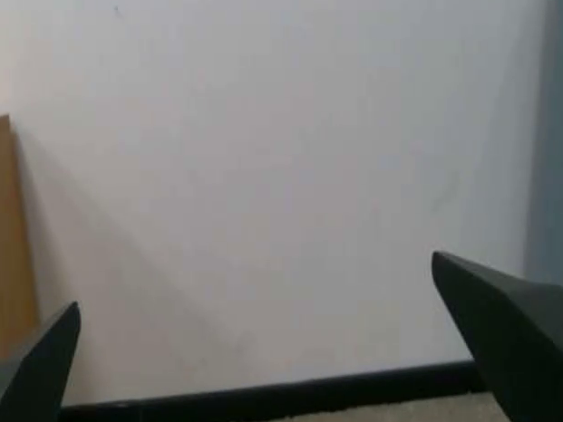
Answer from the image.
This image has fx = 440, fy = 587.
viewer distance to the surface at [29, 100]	0.624m
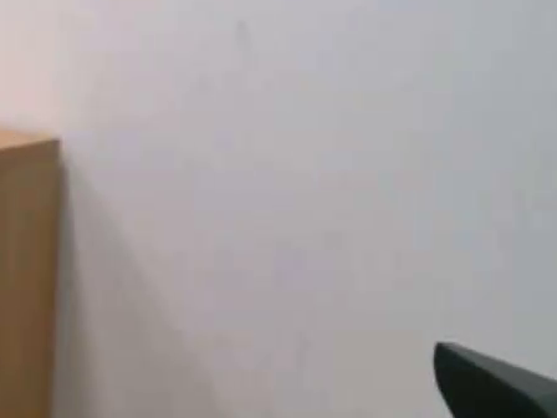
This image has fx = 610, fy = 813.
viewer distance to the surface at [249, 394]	0.641m
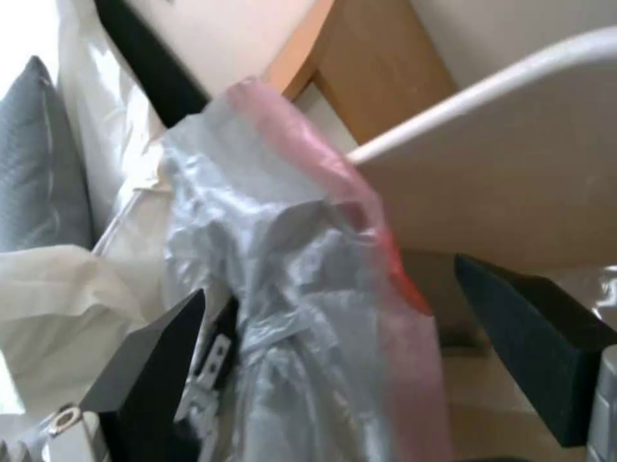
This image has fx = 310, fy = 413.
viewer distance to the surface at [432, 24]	0.547m
